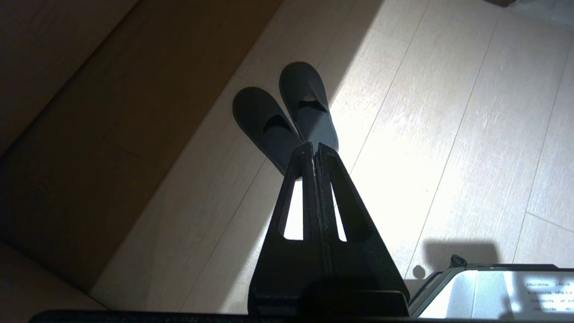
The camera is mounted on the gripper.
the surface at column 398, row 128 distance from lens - 0.725 m.
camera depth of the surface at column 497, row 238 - 0.634 m.
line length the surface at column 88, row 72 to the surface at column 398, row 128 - 0.833 m.
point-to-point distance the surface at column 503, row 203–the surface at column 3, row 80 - 1.155 m.
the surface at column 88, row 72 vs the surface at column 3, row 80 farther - The surface at column 88, row 72.
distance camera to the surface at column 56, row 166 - 0.705 m.
